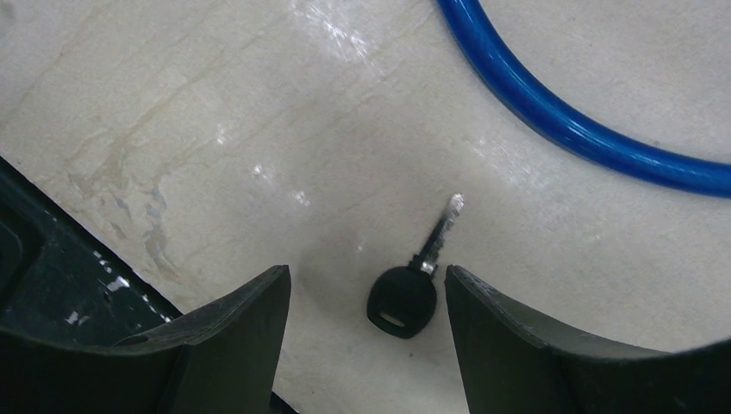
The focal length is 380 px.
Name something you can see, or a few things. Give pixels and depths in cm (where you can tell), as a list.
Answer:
- key (421, 266): 15.1 cm
- blue cable lock (569, 128)

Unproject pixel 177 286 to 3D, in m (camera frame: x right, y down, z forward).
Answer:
(-0.090, 0.035, 0.172)

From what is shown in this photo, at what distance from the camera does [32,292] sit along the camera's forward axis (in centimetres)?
17.9

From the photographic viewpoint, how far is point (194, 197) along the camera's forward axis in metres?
0.163

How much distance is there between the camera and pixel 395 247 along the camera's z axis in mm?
154

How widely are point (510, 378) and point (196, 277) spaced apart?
14.2 cm

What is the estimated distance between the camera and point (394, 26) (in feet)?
0.455

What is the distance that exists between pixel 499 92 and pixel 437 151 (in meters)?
0.030

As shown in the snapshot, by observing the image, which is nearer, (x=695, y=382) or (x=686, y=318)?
(x=695, y=382)

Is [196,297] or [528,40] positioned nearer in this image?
[528,40]

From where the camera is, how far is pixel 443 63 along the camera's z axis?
139 mm

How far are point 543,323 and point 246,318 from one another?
0.239 ft

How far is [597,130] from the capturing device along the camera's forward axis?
12.7 cm

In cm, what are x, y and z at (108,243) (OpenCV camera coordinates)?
(-12.4, 1.5, 17.3)

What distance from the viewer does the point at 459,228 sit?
0.149 metres

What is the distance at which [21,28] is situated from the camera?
160 mm

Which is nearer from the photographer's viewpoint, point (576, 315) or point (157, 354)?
point (157, 354)

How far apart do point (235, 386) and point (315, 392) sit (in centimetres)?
9.3
